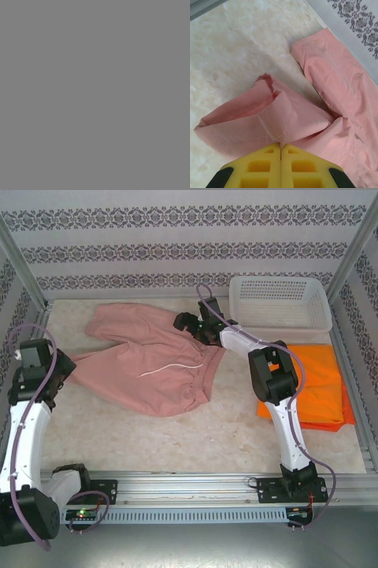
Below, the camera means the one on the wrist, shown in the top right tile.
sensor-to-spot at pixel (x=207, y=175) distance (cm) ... 24.0
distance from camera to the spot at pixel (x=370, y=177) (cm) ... 38.9
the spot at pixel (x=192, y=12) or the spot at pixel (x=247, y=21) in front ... spot at pixel (x=192, y=12)
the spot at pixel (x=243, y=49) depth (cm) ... 32.8
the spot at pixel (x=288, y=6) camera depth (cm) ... 42.8
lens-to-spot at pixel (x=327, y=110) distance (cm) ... 39.8
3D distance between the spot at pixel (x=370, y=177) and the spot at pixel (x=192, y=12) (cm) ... 55.5
